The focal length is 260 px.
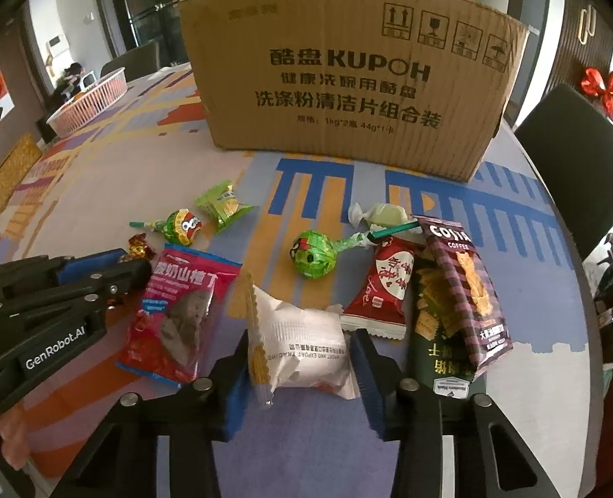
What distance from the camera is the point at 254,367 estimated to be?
8.5 centimetres

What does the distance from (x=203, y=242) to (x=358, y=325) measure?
0.371 ft

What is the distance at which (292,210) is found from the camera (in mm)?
176

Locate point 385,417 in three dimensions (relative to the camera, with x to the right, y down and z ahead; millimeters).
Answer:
(24, 50, 62)

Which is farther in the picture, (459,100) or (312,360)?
(459,100)

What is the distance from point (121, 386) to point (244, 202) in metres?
0.153

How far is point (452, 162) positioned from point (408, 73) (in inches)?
3.20

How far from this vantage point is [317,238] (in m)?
0.132

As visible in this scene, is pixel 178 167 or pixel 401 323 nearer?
pixel 401 323

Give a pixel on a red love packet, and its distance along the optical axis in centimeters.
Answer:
[385,287], 12.1 centimeters

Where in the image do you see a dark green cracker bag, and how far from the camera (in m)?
(431, 334), 0.113 m

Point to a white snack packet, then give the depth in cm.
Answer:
(301, 337), 9.7 cm

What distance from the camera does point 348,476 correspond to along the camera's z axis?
85 mm

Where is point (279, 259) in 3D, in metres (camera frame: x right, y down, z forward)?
(-0.016, 0.006, 0.154)

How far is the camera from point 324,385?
0.337 feet

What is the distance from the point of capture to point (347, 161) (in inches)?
8.03

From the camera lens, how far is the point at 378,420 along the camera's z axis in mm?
65

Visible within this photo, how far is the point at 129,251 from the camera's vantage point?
5.89 inches

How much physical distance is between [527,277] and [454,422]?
146mm

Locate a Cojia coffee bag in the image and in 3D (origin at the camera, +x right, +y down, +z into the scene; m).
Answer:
(468, 287), at (0.083, 0.018, 0.111)

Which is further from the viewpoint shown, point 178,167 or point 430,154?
point 178,167

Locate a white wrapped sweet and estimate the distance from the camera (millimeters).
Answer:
(379, 214), 158 millimeters

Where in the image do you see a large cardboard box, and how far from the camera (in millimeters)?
(352,75), 139 millimeters
